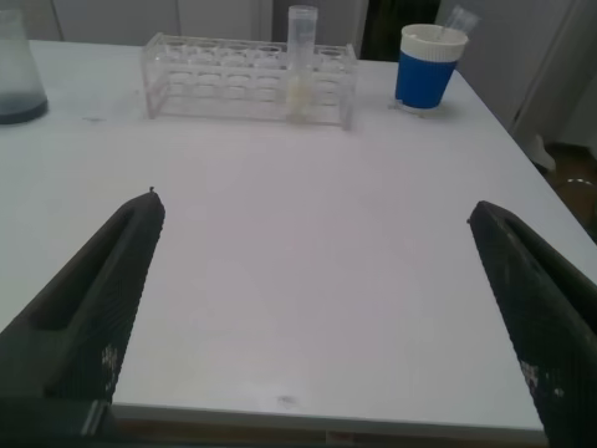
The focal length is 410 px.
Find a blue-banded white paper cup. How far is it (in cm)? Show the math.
Location: (430, 49)
Edges: (426, 108), (435, 25)
Size in pixels = sqrt((435 - 426)**2 + (108 - 25)**2) = 83 px
Physical size ~ 10.2 cm
Depth = focal length * physical size / size in pixels = 410 * 10.2 / 83 = 50.4 cm
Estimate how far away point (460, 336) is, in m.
0.27
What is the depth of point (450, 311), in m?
0.28
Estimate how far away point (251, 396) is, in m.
0.23
